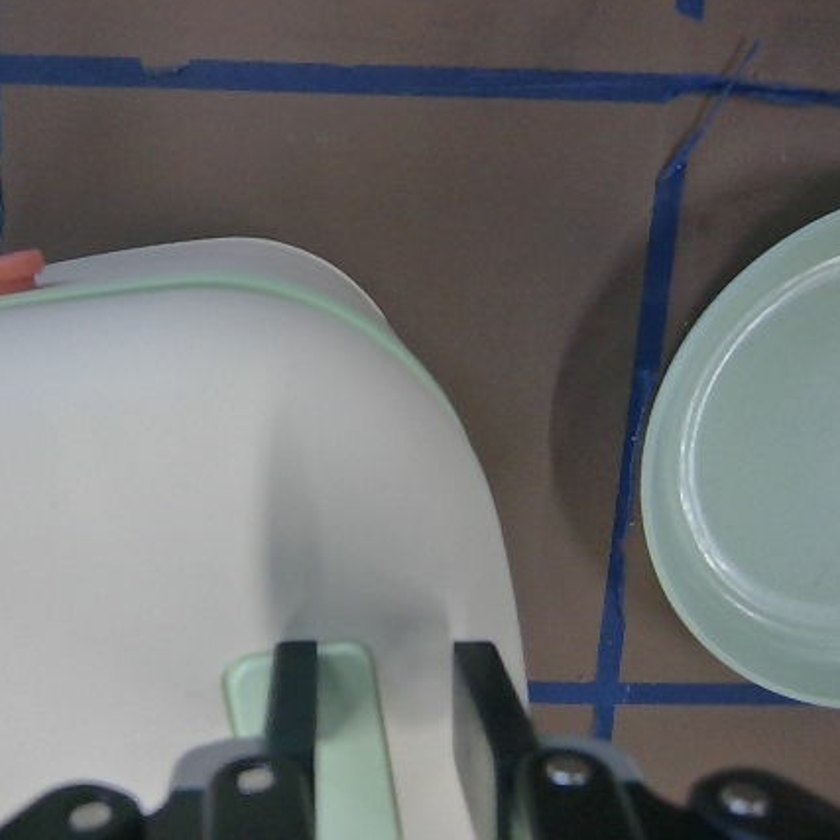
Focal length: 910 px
If the end effector should aim straight at the button located at (353, 738), what in-plane move is needed? I need it in centimeters.
Answer:
0.6cm left, 1.0cm down.
Tell me the along-axis distance from the gripper's tips to the button located at (353, 738). I need it in centimeters.
Answer:
Approx. 0.7cm.
